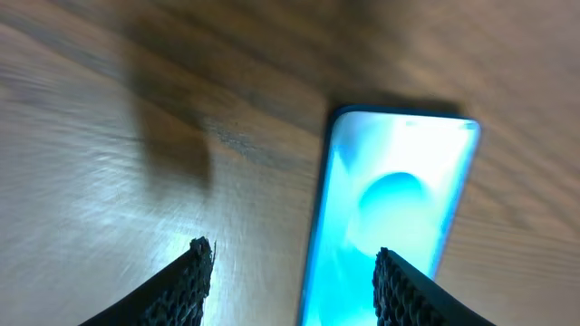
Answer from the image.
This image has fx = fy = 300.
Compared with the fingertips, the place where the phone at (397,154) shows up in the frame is higher.
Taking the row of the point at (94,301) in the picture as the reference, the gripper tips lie above it.
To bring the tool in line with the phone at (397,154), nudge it right.
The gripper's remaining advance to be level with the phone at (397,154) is 1.9 inches.
